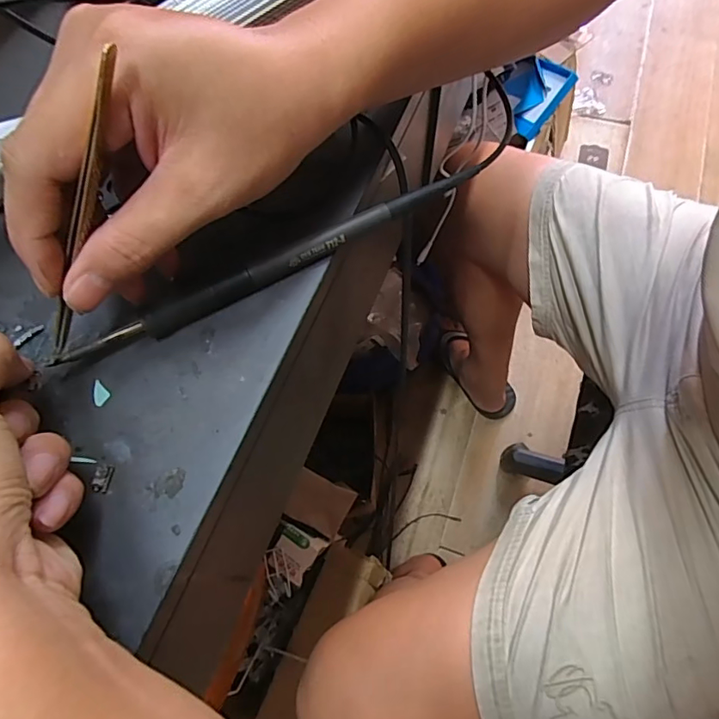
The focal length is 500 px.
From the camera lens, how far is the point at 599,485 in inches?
16.32

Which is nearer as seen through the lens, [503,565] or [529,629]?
[529,629]

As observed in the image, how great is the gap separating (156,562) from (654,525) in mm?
356

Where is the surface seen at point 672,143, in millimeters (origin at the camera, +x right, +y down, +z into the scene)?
(814, -563, 1293)

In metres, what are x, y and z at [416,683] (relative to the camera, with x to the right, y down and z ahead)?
(0.042, 0.240, 0.368)

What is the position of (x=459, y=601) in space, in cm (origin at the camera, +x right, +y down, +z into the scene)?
(8.1, 19.5, 40.0)

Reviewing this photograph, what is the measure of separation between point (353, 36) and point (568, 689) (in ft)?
1.390

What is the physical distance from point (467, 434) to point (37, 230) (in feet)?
2.994

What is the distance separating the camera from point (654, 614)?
34.5 cm

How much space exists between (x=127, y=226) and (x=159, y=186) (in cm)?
2.0

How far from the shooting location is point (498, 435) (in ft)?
3.282

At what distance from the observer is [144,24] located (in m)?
0.166

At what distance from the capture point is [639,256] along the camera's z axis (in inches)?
18.81

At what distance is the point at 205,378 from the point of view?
234 mm

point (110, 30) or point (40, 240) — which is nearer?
point (110, 30)

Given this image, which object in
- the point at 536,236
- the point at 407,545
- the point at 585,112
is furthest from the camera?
the point at 585,112

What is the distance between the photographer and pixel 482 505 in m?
0.951

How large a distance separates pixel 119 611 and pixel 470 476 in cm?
85.2

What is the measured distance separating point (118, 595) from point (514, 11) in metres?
0.335

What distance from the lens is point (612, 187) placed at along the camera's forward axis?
515 mm

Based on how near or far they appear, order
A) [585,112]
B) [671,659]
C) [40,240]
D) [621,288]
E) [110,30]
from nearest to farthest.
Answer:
[110,30], [40,240], [671,659], [621,288], [585,112]

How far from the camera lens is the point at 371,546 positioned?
3.002ft

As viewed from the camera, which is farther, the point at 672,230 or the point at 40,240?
the point at 672,230
